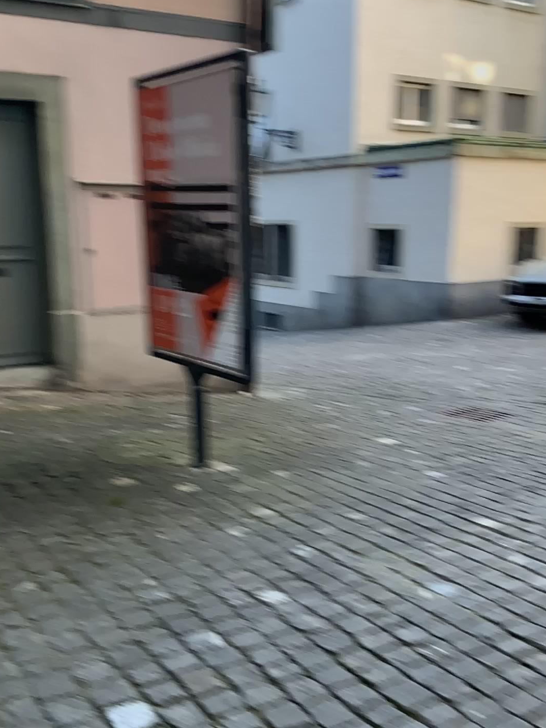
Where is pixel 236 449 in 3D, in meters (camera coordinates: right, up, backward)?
(-0.20, -0.47, -4.48)

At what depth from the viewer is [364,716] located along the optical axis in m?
2.00

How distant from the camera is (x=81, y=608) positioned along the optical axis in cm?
251

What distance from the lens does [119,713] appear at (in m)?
1.98

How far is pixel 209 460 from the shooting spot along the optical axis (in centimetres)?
421

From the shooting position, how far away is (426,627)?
248 centimetres

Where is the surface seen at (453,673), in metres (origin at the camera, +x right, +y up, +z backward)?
(0.50, -0.85, -2.22)

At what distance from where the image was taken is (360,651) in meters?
2.32

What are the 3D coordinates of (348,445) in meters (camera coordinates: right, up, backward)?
(0.43, -0.47, -4.70)

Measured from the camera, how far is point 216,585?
2.71 metres

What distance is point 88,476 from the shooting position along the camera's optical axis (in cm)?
384

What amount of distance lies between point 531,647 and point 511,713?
38 centimetres

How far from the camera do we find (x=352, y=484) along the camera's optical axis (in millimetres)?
3934

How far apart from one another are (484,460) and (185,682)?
2.71 meters
